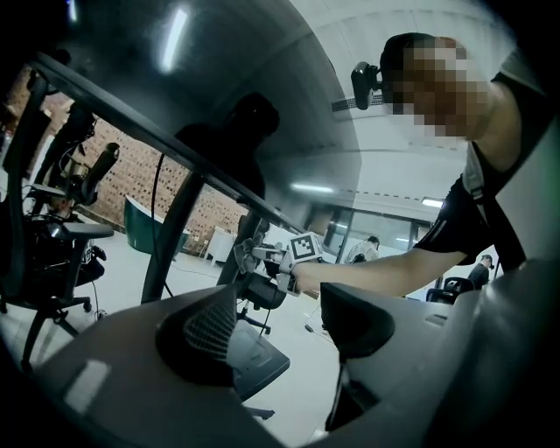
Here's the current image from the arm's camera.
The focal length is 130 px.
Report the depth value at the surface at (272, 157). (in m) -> 0.238 m.
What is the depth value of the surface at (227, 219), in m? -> 3.164 m.
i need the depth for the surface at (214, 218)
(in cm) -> 291.5 cm.
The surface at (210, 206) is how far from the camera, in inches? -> 109.4 in.
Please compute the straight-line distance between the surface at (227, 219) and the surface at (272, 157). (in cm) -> 320.7 cm.
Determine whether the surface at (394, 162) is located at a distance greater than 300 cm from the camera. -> No.
